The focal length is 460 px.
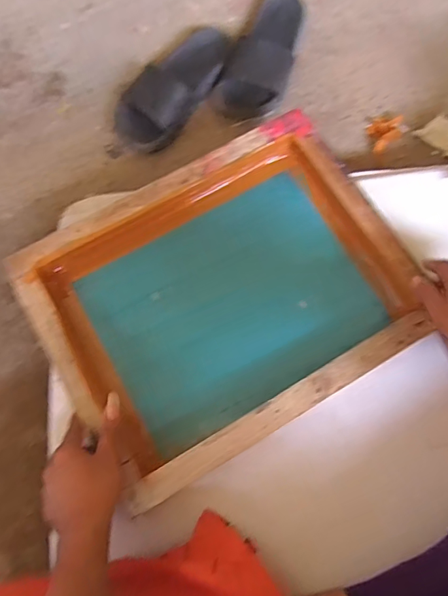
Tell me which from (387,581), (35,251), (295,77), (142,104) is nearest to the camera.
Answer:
(387,581)

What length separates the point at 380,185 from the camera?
0.69 meters

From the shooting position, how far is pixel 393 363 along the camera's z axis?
2.052 ft

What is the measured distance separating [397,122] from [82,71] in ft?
1.83

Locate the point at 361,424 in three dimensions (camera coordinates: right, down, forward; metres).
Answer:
(0.188, 0.173, 0.620)

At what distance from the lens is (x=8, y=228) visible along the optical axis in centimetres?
73.8

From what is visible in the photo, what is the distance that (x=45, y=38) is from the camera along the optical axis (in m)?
0.84

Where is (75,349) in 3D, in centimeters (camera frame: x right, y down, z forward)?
(-19.6, 6.8, 60.6)

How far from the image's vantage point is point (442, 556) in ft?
1.59

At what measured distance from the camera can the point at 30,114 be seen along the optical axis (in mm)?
799

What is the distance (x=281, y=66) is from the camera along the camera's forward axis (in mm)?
779

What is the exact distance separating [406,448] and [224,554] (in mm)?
276

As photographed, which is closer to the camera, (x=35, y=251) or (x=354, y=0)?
(x=35, y=251)

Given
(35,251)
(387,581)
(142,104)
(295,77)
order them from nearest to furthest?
(387,581)
(35,251)
(142,104)
(295,77)

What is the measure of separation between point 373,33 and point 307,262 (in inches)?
19.74

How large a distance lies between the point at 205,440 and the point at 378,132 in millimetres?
573

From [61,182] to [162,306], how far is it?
314 mm

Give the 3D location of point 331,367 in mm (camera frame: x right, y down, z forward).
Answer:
(135, 87, 567)

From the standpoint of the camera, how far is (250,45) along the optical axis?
2.506ft

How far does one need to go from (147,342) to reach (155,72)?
41.8 cm

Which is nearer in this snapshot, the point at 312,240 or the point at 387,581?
the point at 387,581

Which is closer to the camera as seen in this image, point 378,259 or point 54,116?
point 378,259

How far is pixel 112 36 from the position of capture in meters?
0.84
